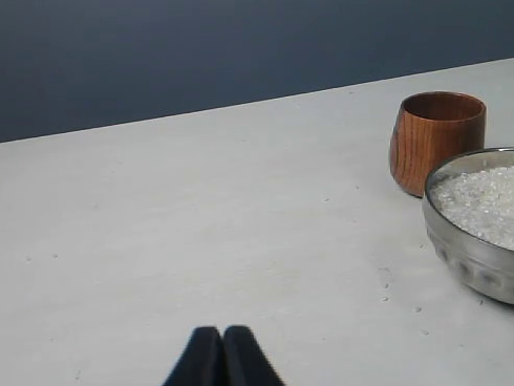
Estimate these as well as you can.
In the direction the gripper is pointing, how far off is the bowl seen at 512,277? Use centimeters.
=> about 17.8 centimeters
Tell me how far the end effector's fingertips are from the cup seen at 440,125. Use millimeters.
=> about 368 millimeters
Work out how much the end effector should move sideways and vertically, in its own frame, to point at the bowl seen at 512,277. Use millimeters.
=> right 174 millimeters; down 63 millimeters
